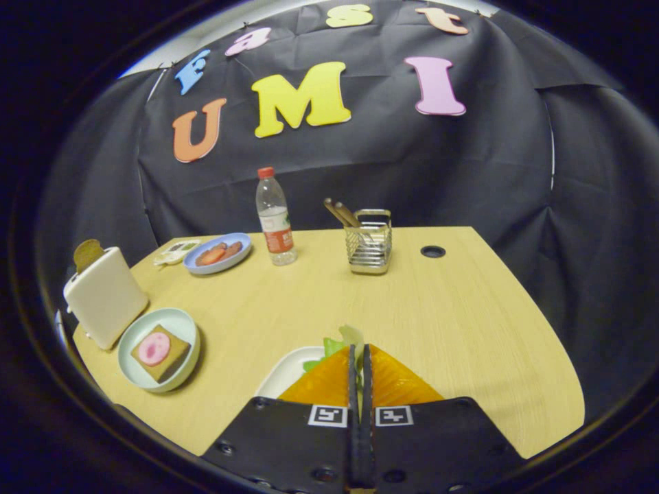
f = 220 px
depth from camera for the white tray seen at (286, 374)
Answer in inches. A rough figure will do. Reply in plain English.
From the lens, the white tray seen at (286, 374) is about 8 inches away.
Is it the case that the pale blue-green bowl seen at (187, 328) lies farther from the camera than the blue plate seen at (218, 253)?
no
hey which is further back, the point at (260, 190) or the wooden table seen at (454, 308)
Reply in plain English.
Between the point at (260, 190) and the wooden table seen at (454, 308), the greater distance from the camera belongs to the point at (260, 190).
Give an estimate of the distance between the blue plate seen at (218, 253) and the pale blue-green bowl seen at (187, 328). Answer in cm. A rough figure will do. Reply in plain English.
The segment joining the blue plate seen at (218, 253) and the pale blue-green bowl seen at (187, 328) has a length of 29 centimeters.
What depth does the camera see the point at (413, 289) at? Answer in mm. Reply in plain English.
From where the picture was taken, the point at (413, 289) is about 330 millimeters away.
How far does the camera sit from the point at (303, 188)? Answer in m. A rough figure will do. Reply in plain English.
Relative to the camera, the point at (303, 188) sits at a depth of 0.74 meters.
